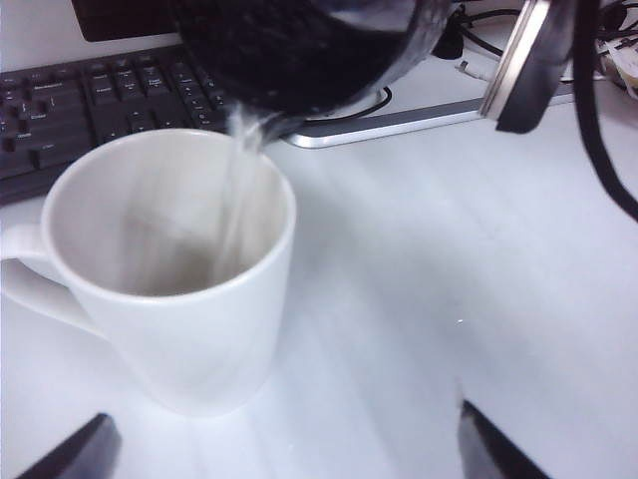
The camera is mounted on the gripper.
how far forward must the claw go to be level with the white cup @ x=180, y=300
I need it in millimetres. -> Along the tool axis, the white cup @ x=180, y=300 sits beyond the tool tip by 45 millimetres.
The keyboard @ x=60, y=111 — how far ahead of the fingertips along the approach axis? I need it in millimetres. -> To be level with the keyboard @ x=60, y=111, the gripper must still advance 260 millimetres.
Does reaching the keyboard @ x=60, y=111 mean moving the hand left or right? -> To center on the keyboard @ x=60, y=111, the arm must translate left.
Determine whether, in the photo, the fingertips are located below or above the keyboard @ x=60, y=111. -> In the photo, the fingertips are below the keyboard @ x=60, y=111.
